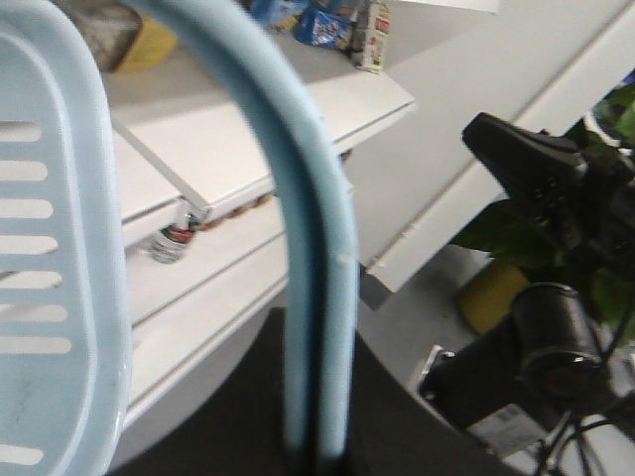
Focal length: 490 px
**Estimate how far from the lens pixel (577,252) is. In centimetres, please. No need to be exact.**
35 centimetres

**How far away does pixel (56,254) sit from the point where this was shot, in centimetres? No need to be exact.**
23 centimetres

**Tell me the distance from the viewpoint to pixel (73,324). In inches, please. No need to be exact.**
10 inches

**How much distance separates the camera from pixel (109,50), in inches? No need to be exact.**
24 inches

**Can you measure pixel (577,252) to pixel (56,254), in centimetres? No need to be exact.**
33 centimetres

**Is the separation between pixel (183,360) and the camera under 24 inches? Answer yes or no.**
No

